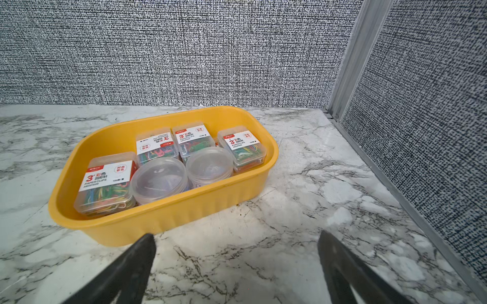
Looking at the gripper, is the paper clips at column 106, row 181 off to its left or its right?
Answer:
Left.
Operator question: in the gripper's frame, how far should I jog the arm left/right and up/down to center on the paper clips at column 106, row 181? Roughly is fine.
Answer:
Left 16cm; down 4cm.
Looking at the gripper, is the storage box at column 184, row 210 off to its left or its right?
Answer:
Left.
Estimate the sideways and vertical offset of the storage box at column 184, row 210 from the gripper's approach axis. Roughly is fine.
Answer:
Left 6cm; down 6cm.
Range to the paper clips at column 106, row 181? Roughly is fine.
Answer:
20cm.
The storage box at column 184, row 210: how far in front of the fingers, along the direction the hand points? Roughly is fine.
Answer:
8cm.
